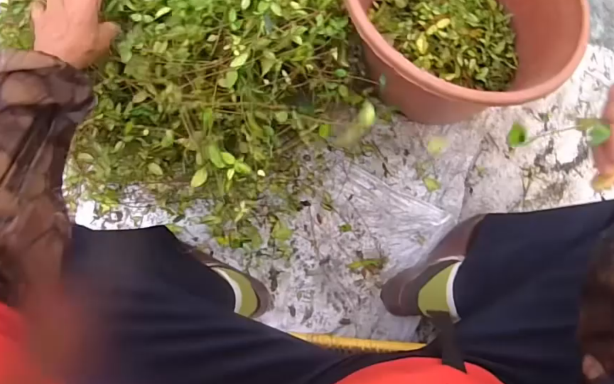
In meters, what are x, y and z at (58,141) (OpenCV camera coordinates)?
(-0.210, -0.045, 0.327)

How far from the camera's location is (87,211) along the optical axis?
0.699 meters

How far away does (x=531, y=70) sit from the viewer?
1.711 feet

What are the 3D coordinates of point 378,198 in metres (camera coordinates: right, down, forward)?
(0.108, 0.010, 0.656)

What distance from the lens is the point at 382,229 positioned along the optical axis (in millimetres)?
661

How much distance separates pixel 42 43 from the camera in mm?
330

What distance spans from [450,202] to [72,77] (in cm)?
54.6

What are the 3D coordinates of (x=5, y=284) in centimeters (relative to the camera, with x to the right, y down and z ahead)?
(-18.9, 5.5, 22.1)

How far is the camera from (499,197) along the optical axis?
65.0 cm

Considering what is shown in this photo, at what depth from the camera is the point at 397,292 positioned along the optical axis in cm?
57.9

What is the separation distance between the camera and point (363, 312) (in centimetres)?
66.2

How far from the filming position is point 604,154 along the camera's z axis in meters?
0.201

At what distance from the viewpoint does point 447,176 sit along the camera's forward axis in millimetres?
651
